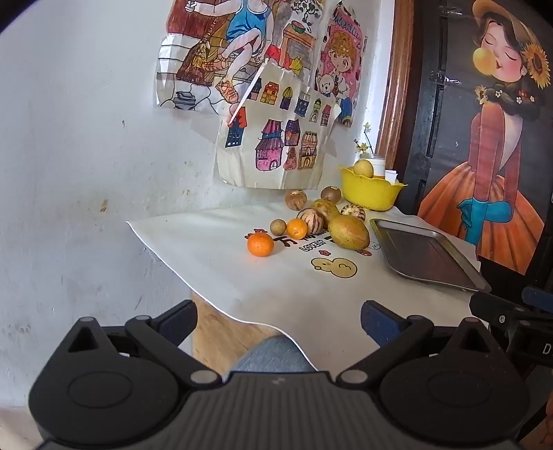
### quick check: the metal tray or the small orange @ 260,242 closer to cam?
The small orange.

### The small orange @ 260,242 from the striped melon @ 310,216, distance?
134 millimeters.

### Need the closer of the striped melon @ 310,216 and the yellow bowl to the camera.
The striped melon.

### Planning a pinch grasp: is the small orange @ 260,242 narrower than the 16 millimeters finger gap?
No.

